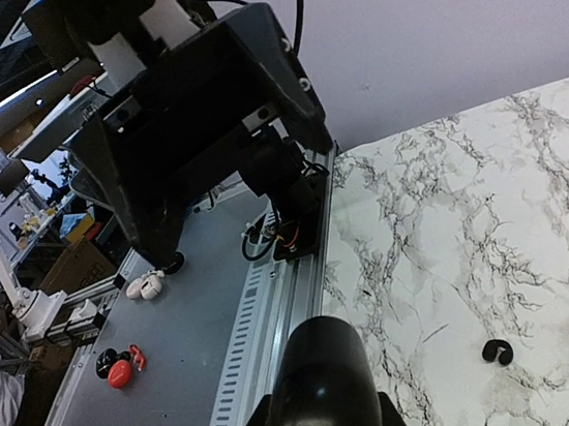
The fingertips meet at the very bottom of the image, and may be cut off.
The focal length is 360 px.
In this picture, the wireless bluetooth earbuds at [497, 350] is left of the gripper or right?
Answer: Right, judging by the image.
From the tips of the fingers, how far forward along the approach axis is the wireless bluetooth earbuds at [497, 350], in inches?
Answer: 5.0 inches in the pointing direction.
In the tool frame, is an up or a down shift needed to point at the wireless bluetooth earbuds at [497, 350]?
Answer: It's down.
